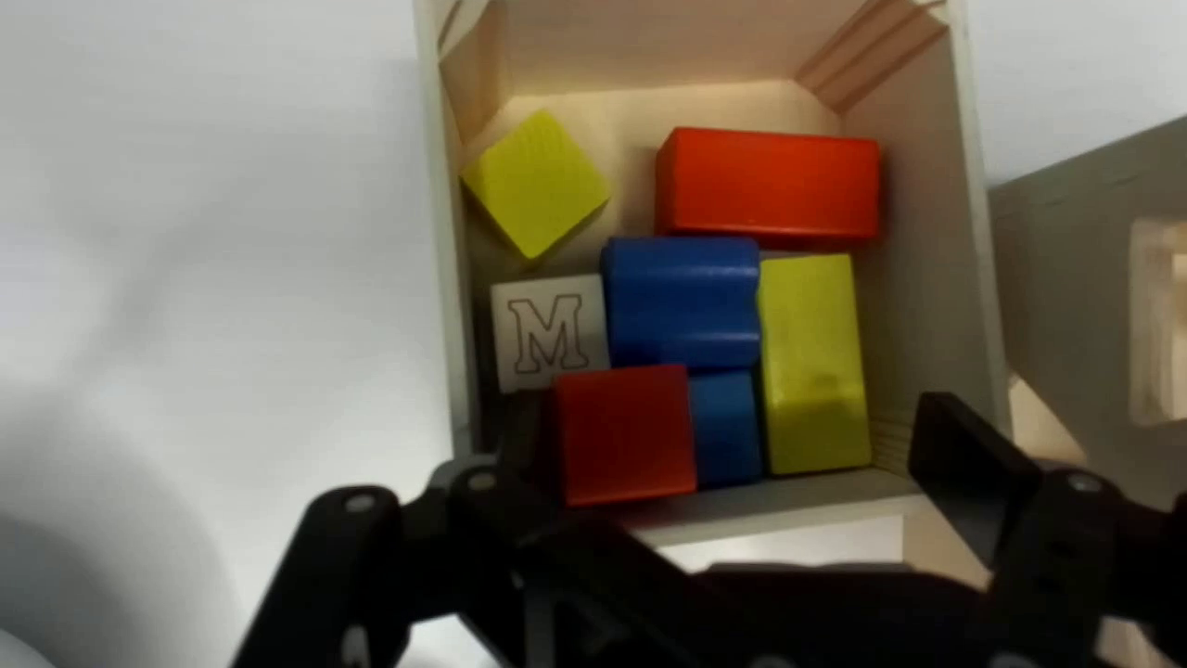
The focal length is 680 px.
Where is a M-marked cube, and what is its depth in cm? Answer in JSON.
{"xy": [551, 332], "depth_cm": 18.7}
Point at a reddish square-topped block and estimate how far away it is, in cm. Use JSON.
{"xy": [626, 435], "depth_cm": 17.0}
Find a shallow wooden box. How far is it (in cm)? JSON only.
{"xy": [927, 279], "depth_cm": 18.4}
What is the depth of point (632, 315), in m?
0.184
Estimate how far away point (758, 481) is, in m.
0.187
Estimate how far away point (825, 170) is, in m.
0.192
